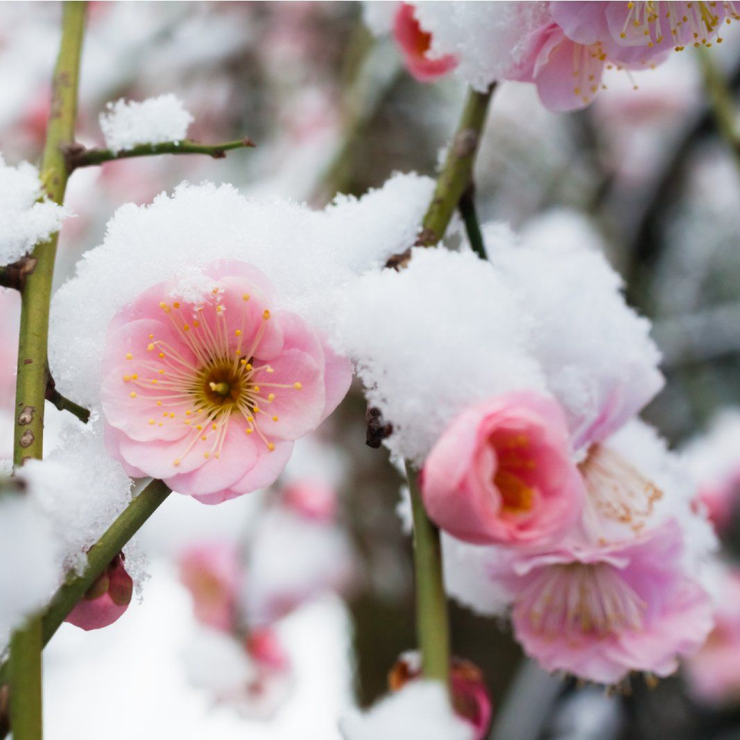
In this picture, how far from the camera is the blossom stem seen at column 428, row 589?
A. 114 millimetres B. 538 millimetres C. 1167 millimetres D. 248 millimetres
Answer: A. 114 millimetres
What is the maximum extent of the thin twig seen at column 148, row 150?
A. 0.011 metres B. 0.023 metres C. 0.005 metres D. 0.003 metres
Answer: B. 0.023 metres
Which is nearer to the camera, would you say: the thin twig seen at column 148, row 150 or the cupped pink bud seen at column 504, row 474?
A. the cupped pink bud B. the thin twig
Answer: A. the cupped pink bud
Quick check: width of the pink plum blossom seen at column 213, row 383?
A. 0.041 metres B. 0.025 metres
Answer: B. 0.025 metres
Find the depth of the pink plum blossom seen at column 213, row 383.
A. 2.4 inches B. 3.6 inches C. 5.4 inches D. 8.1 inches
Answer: C. 5.4 inches
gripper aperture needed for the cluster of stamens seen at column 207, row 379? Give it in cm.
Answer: 1.8 centimetres.
